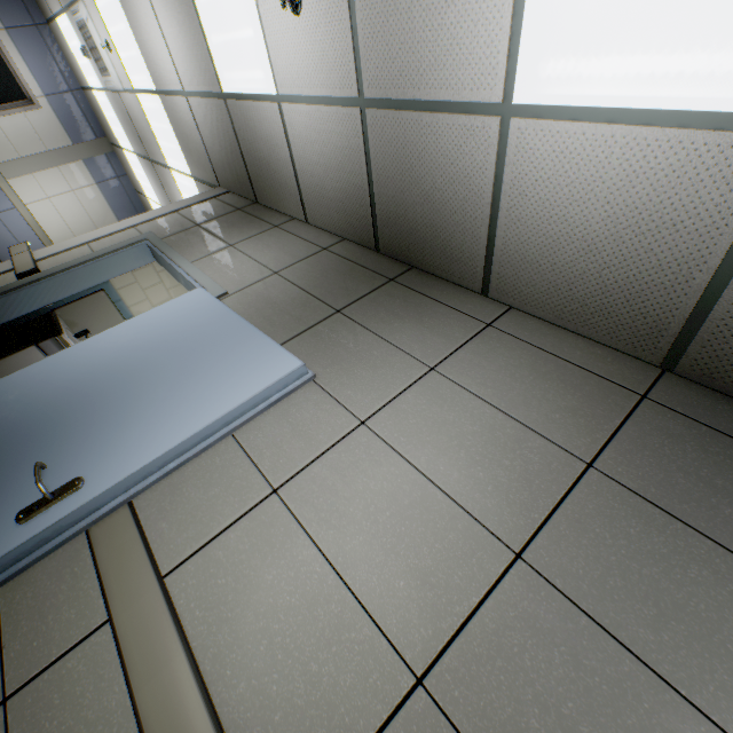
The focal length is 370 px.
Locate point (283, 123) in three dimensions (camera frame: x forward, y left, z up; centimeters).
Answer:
(298, 67, 198)

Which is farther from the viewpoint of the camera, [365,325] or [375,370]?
[365,325]

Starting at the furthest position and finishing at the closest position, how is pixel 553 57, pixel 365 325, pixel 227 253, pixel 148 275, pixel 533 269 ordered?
pixel 148 275
pixel 227 253
pixel 365 325
pixel 533 269
pixel 553 57

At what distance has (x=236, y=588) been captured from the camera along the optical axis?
1278 mm

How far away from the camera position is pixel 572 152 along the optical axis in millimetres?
1538

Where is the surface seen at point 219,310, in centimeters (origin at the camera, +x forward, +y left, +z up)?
(232, 93, 35)

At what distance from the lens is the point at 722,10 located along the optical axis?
1063 millimetres

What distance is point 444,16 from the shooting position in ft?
5.35

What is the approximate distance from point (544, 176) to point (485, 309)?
773mm

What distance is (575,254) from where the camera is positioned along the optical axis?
1751 mm

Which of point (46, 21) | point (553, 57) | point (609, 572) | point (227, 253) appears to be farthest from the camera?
point (46, 21)

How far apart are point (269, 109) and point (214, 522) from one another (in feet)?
10.3

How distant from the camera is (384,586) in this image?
1.23m

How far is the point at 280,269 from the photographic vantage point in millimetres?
2934

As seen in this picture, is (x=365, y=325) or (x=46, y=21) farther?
(x=46, y=21)

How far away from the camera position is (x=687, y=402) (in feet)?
5.24

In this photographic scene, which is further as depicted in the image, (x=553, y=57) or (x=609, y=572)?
(x=553, y=57)

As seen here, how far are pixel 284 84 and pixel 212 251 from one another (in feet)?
4.78

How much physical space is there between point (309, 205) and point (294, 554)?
2925 mm

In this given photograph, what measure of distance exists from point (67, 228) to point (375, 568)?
35.4 ft

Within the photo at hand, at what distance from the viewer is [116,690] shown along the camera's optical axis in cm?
111

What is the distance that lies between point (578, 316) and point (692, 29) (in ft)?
3.63

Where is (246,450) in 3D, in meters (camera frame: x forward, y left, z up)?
(1.70, 0.55, -0.39)
